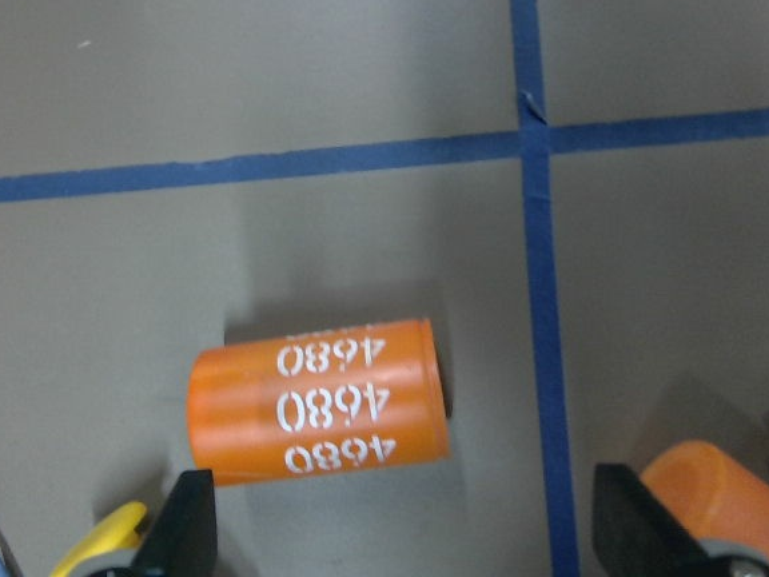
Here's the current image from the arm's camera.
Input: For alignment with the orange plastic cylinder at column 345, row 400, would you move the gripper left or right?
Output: Left.
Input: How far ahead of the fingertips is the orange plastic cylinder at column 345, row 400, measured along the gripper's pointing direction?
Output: I'd say 2.9 centimetres.
